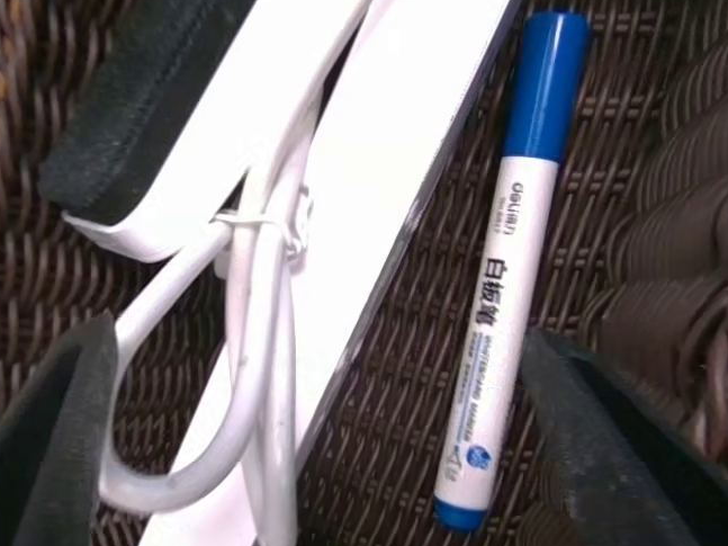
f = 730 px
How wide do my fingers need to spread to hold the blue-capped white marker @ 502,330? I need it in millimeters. 16 mm
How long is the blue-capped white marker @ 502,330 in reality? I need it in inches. 6.1 in
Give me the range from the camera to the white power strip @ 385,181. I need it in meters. 0.176 m
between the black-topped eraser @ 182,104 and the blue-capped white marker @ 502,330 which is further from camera the blue-capped white marker
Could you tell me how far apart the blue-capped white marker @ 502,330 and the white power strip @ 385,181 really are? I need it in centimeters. 6.7 cm
